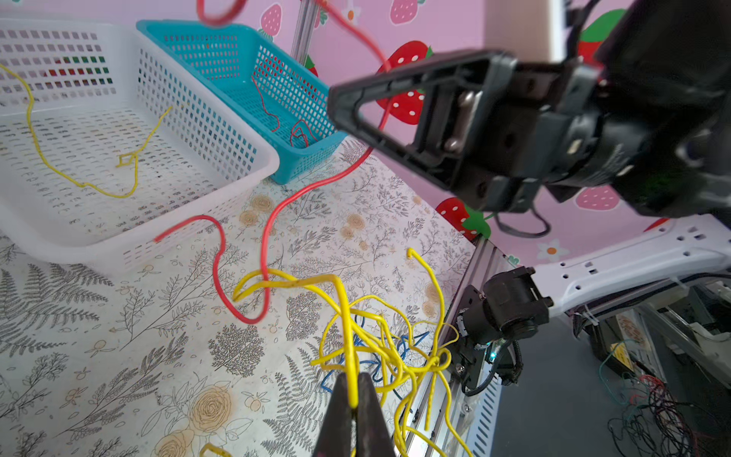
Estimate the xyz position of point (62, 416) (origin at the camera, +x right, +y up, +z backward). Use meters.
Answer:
(-0.257, -0.144, -0.223)

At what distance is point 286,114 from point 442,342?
58.1cm

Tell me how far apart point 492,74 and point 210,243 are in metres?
0.38

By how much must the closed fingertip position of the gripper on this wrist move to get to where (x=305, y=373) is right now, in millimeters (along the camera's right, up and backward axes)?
(-62, -107, -231)

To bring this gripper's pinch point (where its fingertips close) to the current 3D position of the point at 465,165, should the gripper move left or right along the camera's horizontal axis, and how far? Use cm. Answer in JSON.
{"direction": "right", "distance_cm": 6.2}

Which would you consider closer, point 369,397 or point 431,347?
point 369,397

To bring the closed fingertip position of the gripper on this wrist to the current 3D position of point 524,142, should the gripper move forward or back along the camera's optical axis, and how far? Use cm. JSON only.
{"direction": "forward", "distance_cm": 2.3}

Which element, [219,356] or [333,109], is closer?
[333,109]

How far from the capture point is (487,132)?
135 millimetres

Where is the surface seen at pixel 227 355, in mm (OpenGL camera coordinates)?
(-150, -127, -301)

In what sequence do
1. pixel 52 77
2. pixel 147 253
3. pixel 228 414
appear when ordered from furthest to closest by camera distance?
pixel 52 77, pixel 147 253, pixel 228 414

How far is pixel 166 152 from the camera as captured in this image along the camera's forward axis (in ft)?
1.37

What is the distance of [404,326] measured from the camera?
0.43 metres

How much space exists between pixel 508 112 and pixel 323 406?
0.33 meters

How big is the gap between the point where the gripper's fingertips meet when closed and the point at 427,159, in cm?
11.6

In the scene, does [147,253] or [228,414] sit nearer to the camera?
[228,414]

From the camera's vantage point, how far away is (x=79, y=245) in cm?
29.4

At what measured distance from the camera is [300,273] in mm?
402

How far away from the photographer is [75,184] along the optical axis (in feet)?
1.08

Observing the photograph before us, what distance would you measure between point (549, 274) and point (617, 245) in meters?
0.09

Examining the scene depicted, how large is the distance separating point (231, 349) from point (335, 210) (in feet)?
0.97

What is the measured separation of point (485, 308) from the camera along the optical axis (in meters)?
0.43

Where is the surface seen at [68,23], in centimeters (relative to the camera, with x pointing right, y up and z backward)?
(-39.4, 28.1, -35.3)

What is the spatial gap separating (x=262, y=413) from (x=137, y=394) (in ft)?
0.40

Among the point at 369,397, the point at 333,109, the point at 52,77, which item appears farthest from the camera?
the point at 52,77

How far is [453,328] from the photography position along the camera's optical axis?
461mm

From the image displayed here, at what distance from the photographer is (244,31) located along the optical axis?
0.57 metres
